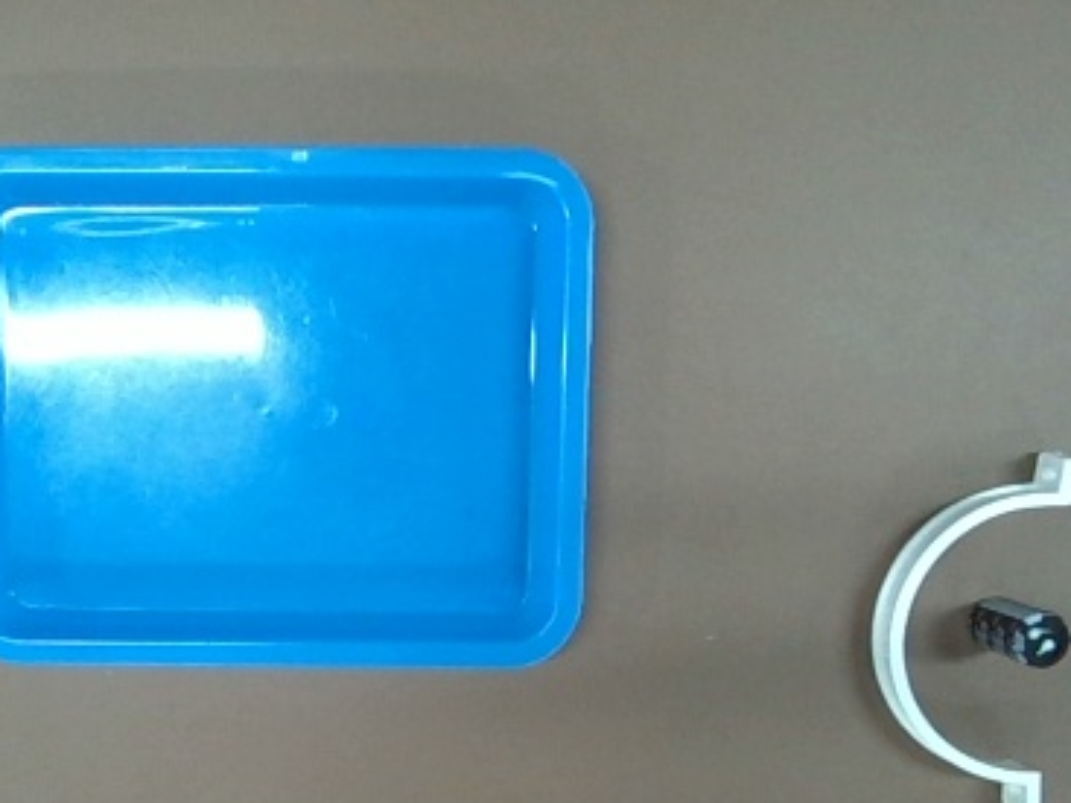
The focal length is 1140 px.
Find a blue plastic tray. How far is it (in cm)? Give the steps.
Pixel: (267, 389)
Edges: (264, 150), (264, 661)
Apparent span = 661 - 150 = 511 px
Real span: about 26.0 cm
Distance = focal length * real span / apparent span = 1140 * 26.0 / 511 = 58.0 cm
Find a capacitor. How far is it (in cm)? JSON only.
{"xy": [1019, 632], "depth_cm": 58.1}
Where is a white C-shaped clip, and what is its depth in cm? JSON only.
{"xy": [1052, 486], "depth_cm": 59.5}
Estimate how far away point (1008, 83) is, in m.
0.585
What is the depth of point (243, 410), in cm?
60.7
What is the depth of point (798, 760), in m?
0.637
